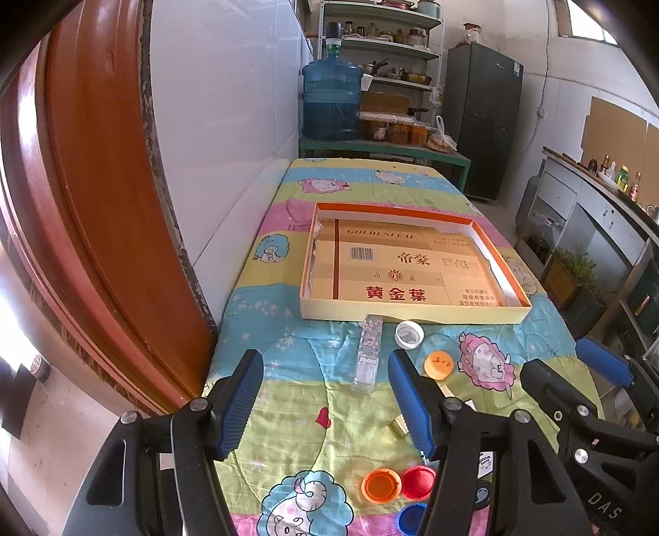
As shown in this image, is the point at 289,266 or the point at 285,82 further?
the point at 285,82

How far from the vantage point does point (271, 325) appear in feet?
0.875

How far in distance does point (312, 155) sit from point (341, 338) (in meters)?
1.024

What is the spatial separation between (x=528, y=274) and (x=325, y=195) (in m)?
0.445

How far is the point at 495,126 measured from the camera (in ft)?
4.742

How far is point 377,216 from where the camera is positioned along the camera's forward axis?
1.390 ft

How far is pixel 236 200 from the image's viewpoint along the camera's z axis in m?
0.315

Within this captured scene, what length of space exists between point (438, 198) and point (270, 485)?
2.107 feet

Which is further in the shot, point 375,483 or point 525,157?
point 525,157

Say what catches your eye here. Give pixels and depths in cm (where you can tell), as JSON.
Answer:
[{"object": "blue water jug", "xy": [330, 98]}, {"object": "orange cap", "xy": [438, 365], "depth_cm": 22.2}, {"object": "clear patterned case", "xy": [368, 353]}, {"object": "shallow orange-rimmed box tray", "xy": [412, 316], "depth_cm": 26.4}]

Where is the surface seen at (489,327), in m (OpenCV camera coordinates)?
(0.205, 0.050, 0.267)

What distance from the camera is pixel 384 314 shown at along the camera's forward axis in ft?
0.863

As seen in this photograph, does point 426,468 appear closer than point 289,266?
Yes

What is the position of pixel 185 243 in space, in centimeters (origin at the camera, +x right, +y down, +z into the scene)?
(-12.6, -3.9, 20.0)

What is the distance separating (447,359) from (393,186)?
0.493 meters

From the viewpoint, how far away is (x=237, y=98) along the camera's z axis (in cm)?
25.6

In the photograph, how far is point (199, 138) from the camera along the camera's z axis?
193 mm

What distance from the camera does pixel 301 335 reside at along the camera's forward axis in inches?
10.21
